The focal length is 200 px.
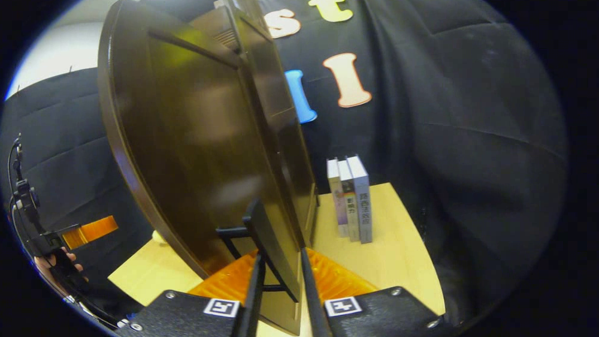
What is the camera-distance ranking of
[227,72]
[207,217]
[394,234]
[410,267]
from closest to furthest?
[207,217] < [227,72] < [410,267] < [394,234]

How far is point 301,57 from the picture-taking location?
0.774m

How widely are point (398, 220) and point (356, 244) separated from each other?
158 mm

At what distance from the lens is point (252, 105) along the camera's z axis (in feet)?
0.954

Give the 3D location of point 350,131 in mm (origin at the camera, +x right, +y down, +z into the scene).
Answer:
(242, -195, 869)

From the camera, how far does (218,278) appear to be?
3.32 inches

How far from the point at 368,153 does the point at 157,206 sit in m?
0.911

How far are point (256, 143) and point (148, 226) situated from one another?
131.2 cm

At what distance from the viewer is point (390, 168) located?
88.9 cm

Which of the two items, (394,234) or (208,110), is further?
(394,234)

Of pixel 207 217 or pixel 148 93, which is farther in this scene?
pixel 207 217

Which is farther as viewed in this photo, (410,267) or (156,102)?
(410,267)

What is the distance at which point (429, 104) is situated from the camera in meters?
0.519

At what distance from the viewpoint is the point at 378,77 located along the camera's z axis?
748 millimetres

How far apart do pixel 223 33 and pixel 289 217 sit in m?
0.430

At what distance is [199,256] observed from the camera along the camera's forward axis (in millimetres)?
107

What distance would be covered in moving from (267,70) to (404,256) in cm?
59.0

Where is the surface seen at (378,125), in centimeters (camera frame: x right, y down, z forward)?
(37.9, -22.5, 83.2)

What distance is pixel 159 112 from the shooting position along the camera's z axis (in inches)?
3.75

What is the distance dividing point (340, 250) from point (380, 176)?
1.873 ft

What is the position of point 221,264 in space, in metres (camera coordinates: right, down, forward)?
(-0.059, 0.087, 0.125)

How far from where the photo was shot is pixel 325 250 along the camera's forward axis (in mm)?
491

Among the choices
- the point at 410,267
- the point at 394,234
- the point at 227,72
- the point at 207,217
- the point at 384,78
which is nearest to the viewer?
the point at 207,217
